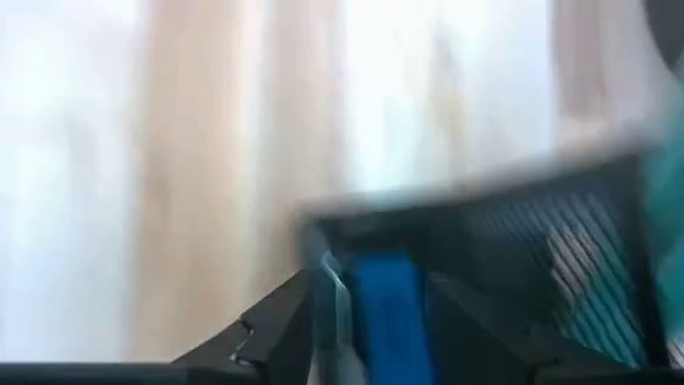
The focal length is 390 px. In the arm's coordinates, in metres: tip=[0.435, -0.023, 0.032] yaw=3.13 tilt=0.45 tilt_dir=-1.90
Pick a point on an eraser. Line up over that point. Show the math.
Eraser: pixel (387, 319)
Spot straight below the gripper: (347, 275)
Gap right in the image ~ 0.013 m
Gap up in the image ~ -0.016 m
Image right, in the arm's axes = (cos(yaw), sin(yaw)) = (cos(3.13), sin(3.13)) = (-1.000, 0.012)
Image up, in the arm's axes = (-sin(yaw), cos(yaw)) = (-0.012, -1.000)
Move = gap right * image right + gap up * image up = 0.013 * (-1.000, 0.012) + (-0.016) * (-0.012, -1.000) = (-0.013, 0.016) m
Target = tip + move = (0.435, -0.023) + (-0.013, 0.016) = (0.422, -0.007) m
Distance to move = sqrt((-0.013)**2 + 0.016**2) = 0.021 m
Lined up to begin with (within 0.02 m)? 0.021 >= 0.02, so no
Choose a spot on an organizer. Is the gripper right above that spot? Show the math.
Organizer: pixel (574, 241)
Spot straight below the gripper: (347, 275)
Gap right in the image ~ 0.099 m
Gap up in the image ~ 0.012 m
Image right, in the arm's axes = (cos(yaw), sin(yaw)) = (cos(3.13), sin(3.13)) = (-1.000, 0.012)
Image up, in the arm's axes = (-sin(yaw), cos(yaw)) = (-0.012, -1.000)
Move = gap right * image right + gap up * image up = 0.099 * (-1.000, 0.012) + 0.012 * (-0.012, -1.000) = (-0.099, -0.011) m
Target = tip + move = (0.435, -0.023) + (-0.099, -0.011) = (0.336, -0.034) m
Distance to move = sqrt((-0.099)**2 + (-0.011)**2) = 0.100 m
Lined up (within 0.02 m)? 0.100 >= 0.02, so no
